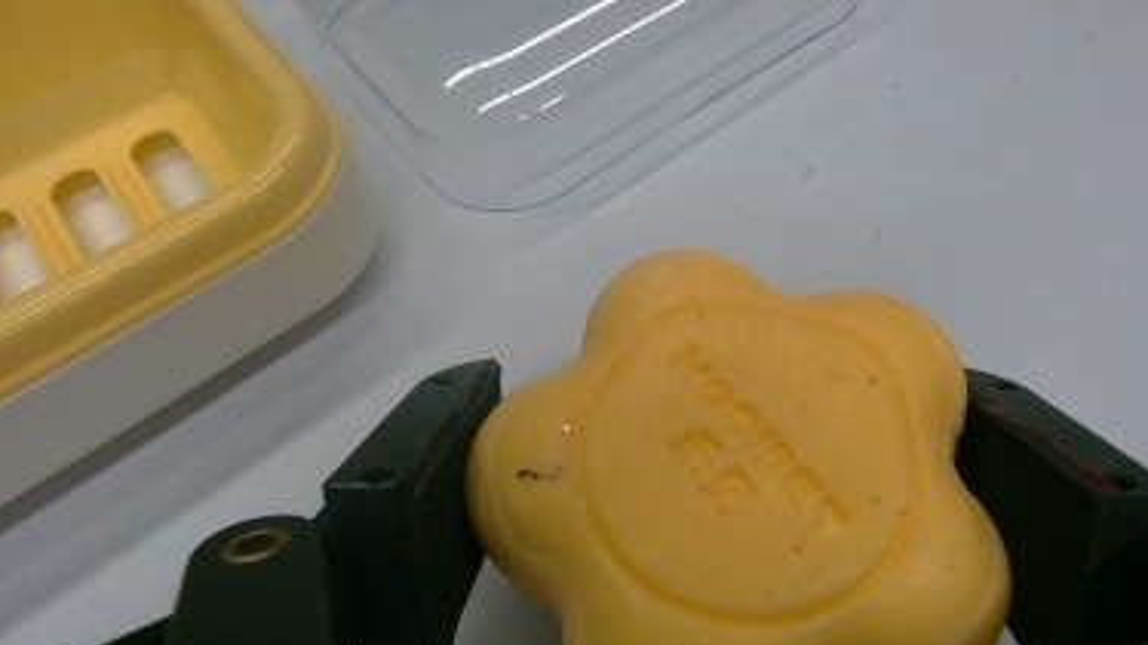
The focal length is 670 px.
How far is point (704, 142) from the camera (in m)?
0.155
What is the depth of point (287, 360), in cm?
13.1
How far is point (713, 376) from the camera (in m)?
0.070
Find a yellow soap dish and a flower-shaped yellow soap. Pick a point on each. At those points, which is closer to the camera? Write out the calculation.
Yellow soap dish: pixel (188, 219), depth ≈ 10.1 cm
Flower-shaped yellow soap: pixel (722, 502), depth ≈ 6.5 cm
Comparison: 6.5 < 10.1
Closer to the camera: flower-shaped yellow soap
